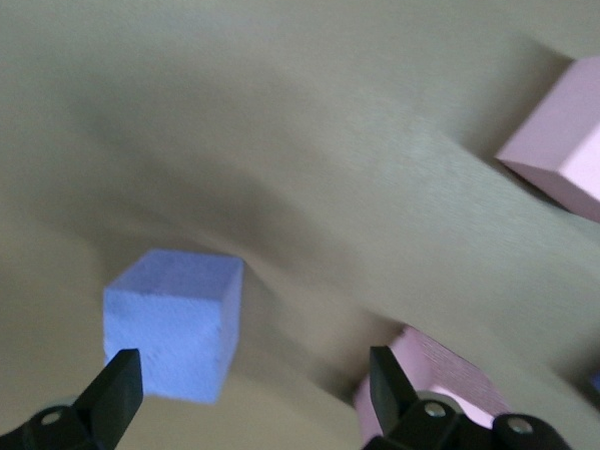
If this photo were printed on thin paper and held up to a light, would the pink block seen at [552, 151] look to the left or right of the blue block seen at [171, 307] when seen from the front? right
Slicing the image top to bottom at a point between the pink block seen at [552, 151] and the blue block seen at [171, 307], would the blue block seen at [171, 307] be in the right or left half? left
